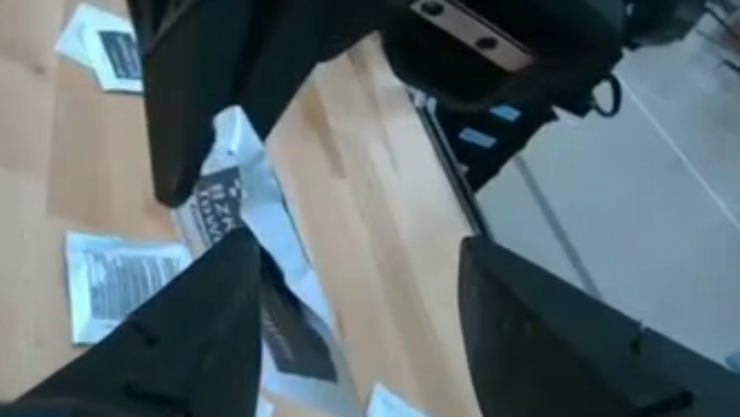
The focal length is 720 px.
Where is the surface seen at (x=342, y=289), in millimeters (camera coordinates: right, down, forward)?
(-15, 40, 364)

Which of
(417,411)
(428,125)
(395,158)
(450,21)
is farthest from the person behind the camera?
(428,125)

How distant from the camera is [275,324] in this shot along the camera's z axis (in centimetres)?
11.7

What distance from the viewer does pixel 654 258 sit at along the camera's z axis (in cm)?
258.9

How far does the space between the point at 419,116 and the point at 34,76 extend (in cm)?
30.1

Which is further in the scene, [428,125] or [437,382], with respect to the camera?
[428,125]

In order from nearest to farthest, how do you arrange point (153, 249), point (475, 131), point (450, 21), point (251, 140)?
1. point (251, 140)
2. point (450, 21)
3. point (153, 249)
4. point (475, 131)

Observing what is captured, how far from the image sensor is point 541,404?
3.24 inches

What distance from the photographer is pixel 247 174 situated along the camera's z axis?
12.4cm

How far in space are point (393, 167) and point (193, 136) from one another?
0.355 metres

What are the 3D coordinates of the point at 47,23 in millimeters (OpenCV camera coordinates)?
(-174, -99, 365)

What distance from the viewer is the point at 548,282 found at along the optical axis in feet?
0.300

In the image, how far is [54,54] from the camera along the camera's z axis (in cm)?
35.3

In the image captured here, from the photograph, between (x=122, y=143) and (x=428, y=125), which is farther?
(x=428, y=125)

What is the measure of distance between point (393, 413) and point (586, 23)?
0.670 feet

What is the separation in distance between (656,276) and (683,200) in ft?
2.553

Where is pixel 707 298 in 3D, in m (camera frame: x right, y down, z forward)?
(1.153, 0.301, 2.608)

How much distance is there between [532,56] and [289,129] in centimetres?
25.2

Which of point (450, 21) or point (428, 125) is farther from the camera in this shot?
point (428, 125)

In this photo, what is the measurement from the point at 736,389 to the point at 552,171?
261.7 centimetres

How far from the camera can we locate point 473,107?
226 millimetres

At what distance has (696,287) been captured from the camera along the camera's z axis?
8.606 ft

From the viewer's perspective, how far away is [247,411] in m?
0.090
